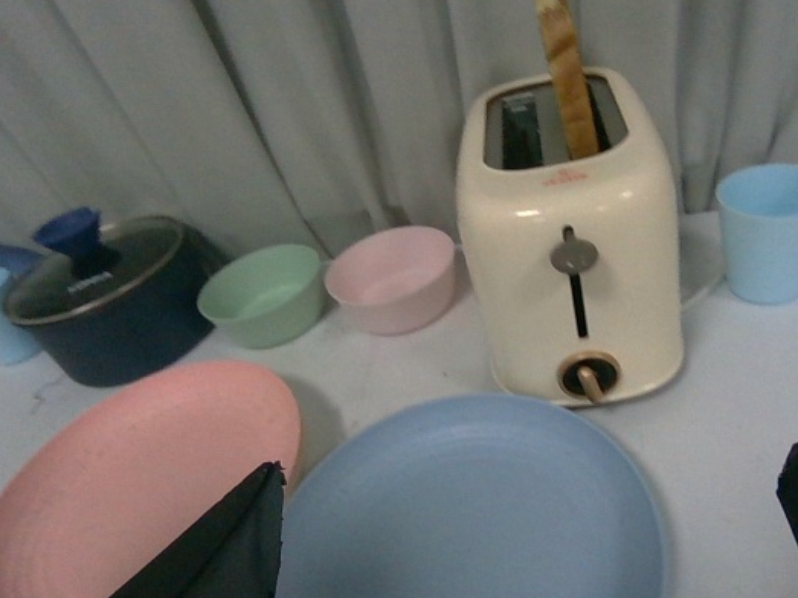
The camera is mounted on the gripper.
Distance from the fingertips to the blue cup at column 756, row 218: 371 millimetres.
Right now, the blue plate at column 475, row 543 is 271 millimetres from the gripper tips.
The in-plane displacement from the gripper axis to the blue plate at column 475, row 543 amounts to 2 millimetres right and 214 millimetres down.
